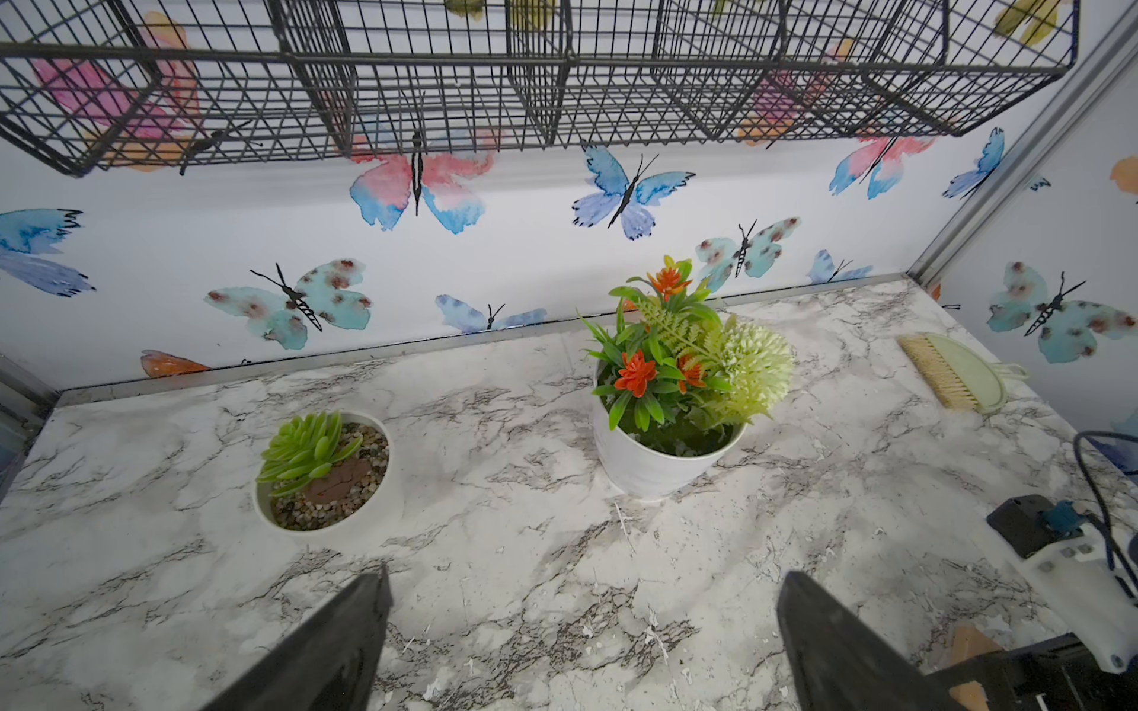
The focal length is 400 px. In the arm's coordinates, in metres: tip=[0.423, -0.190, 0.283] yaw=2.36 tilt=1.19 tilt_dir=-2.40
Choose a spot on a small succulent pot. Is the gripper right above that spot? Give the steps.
Small succulent pot: pixel (333, 514)
Where the gripper would land: (532, 689)
Offset right in the image ≈ -0.150 m
Offset up in the image ≈ 0.085 m
Image right, in the arm's axes = (cos(yaw), sin(yaw)) = (cos(2.36), sin(2.36)) = (-0.710, 0.704)
Image up, in the arm's axes = (-sin(yaw), cos(yaw)) = (-0.704, -0.710)
Move = offset right * image right + offset up * image up = -0.150 * (-0.710, 0.704) + 0.085 * (-0.704, -0.710) = (0.047, -0.166) m
Goal = tip + move = (0.423, -0.190) + (0.047, -0.166) = (0.470, -0.356) m
Length of the move = sqrt(0.047^2 + (-0.166)^2) = 0.173 m
Lined up (within 0.02 m)? 0.173 >= 0.02, so no
